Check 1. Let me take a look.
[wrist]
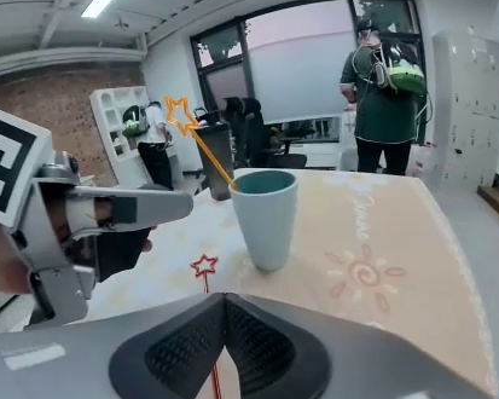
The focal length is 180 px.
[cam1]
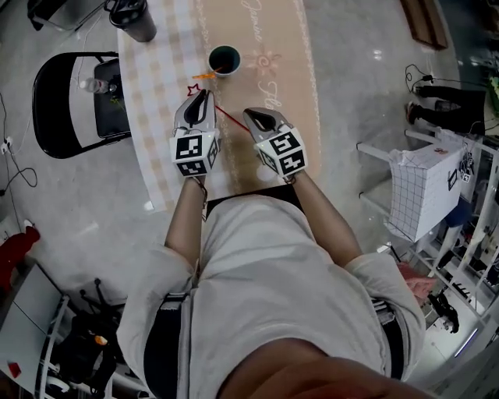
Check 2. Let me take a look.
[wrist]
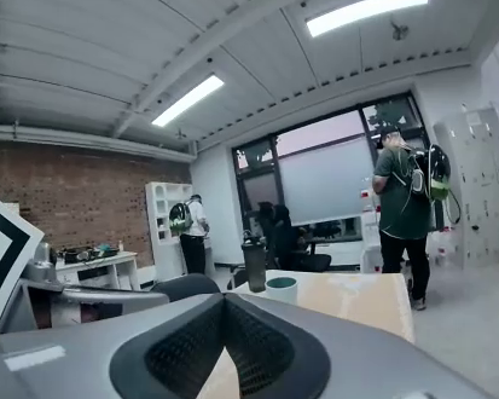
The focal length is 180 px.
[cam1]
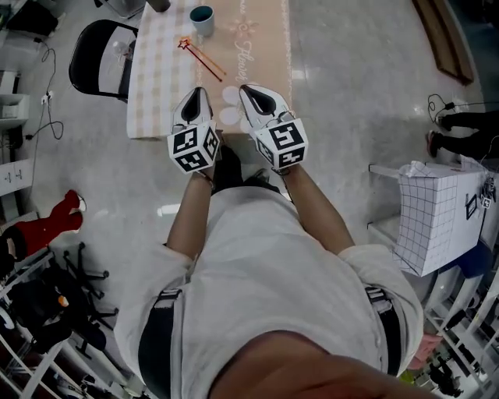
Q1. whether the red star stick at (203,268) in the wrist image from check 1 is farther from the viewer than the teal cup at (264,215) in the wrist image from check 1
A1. yes

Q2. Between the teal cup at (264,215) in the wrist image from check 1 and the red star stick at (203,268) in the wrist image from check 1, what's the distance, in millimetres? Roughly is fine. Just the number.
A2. 143

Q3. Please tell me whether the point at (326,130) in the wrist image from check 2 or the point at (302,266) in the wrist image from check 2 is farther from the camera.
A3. point at (326,130) in the wrist image from check 2

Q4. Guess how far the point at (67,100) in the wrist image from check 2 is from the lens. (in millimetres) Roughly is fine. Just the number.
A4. 1590

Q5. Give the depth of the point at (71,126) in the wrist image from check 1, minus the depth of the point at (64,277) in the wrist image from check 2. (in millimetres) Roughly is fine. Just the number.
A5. 454

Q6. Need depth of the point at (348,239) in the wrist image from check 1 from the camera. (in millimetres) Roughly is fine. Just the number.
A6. 278

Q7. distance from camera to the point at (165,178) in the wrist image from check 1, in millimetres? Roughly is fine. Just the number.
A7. 2454

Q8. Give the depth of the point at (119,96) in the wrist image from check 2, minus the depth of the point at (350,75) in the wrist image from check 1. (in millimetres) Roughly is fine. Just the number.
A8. 783

